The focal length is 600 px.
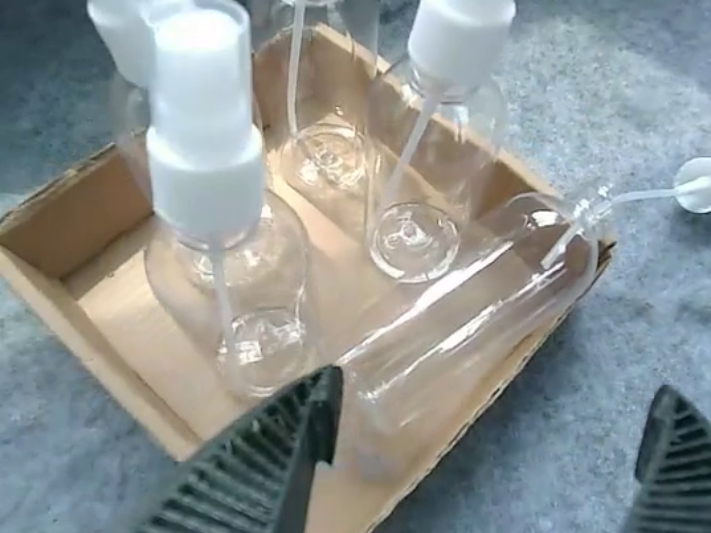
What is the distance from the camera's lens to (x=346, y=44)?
194 millimetres

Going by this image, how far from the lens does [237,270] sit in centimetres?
15.0

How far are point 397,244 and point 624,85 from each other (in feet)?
0.512

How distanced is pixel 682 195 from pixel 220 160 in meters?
0.218

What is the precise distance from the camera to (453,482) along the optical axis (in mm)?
213

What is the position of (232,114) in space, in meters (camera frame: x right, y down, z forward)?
(-0.024, -0.030, 0.120)

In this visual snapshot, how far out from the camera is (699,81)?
0.969 ft

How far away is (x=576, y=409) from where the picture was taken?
0.224 metres

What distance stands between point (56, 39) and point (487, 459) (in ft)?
0.897

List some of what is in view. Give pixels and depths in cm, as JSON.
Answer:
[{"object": "cardboard box", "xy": [68, 225], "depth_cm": 22.6}]

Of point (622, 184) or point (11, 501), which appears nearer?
point (11, 501)

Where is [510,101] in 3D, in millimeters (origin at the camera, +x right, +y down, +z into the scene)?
(75, -81, 287)

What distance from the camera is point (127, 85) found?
15.8 cm

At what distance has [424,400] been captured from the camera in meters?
0.223

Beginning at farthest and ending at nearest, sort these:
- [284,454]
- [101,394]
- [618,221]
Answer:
[618,221] > [101,394] > [284,454]

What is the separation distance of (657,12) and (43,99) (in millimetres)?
312

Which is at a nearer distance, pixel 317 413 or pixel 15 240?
pixel 317 413

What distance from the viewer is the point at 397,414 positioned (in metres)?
0.220
